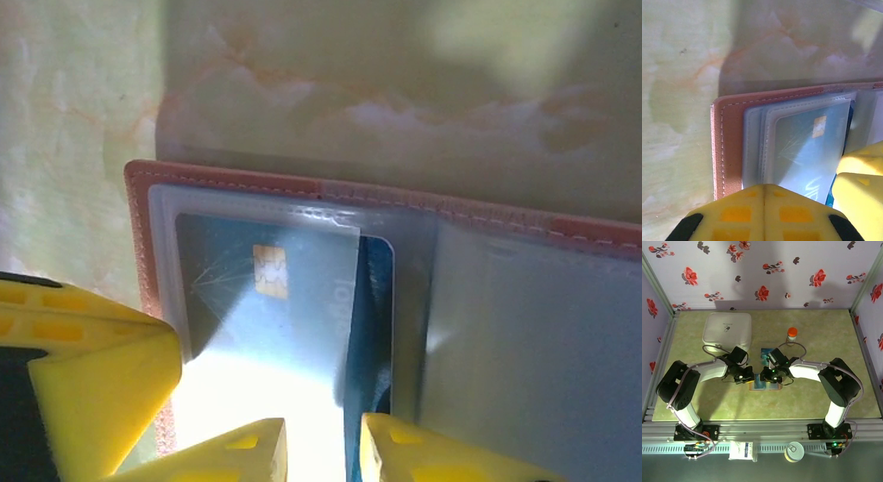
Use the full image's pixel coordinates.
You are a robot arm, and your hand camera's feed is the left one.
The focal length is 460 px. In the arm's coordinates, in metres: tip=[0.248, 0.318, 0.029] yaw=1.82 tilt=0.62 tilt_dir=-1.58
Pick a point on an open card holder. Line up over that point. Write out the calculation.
Open card holder: pixel (432, 316)
Going straight down, the gripper lands at: (350, 412)
Error right in the picture ~ 0.017 m
Error up in the picture ~ 0.026 m
Picture right, in the arm's axes = (cos(yaw), sin(yaw)) = (cos(1.82), sin(1.82)) = (-0.247, 0.969)
Picture up, in the arm's axes = (-sin(yaw), cos(yaw)) = (-0.969, -0.247)
Move = error right * picture right + error up * picture up = 0.017 * (-0.247, 0.969) + 0.026 * (-0.969, -0.247) = (-0.029, 0.010) m
New position = tip + move = (0.248, 0.318) + (-0.029, 0.010) = (0.219, 0.328) m
Distance to move = sqrt((-0.029)**2 + 0.010**2) = 0.031 m
Lined up already (within 0.02 m)? 0.031 >= 0.02, so no
